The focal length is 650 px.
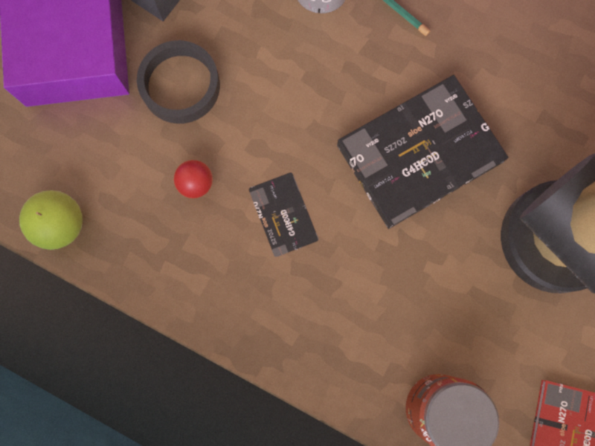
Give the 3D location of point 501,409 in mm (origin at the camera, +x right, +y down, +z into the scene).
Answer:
(220, 201, 705)

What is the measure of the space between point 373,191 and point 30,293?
3.604 ft

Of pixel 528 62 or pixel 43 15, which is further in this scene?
pixel 528 62

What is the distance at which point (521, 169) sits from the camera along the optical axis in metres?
0.752

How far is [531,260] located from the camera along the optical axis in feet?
2.291

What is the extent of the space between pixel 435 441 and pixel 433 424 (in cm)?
1.5

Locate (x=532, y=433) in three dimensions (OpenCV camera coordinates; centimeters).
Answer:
(25.1, 22.6, 70.0)

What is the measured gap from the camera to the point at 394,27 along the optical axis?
30.83 inches

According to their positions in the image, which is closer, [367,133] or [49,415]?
[367,133]

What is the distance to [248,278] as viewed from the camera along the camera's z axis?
0.731m

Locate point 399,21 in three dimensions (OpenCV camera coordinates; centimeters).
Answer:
(12.2, -24.1, 78.4)

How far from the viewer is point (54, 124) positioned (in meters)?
0.762

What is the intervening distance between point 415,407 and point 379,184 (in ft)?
0.786

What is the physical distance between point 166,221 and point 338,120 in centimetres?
23.0

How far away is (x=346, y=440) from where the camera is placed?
4.838 feet

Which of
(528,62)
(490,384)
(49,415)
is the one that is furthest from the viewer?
(49,415)

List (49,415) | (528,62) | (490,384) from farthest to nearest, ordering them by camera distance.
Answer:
(49,415) → (528,62) → (490,384)

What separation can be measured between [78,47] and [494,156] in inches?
18.69

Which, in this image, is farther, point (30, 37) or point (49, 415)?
point (49, 415)

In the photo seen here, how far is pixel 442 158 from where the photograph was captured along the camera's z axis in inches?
28.68

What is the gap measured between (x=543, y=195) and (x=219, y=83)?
38.2cm

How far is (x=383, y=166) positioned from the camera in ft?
2.386

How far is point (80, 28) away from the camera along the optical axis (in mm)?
719
